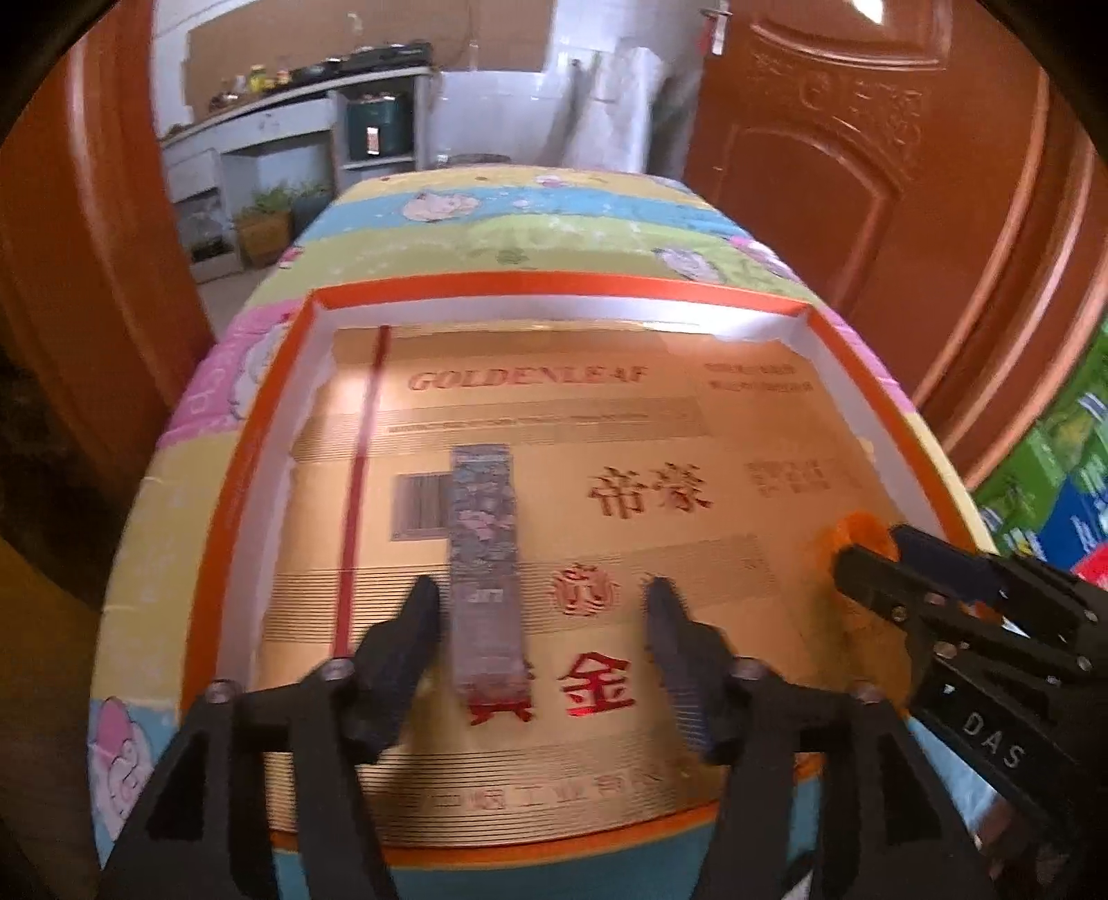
What is the Euclidean distance between the orange-rimmed tray @ column 228, row 484 and the long floral lip-product box @ column 484, row 554?

8.9 centimeters

What's the distance from my viewpoint to the long floral lip-product box?

11.3 centimeters

From this vantage point, how far off is the orange-rimmed tray?

11.1 centimeters

How far should the jaws open to grab the long floral lip-product box?

1.8 centimeters

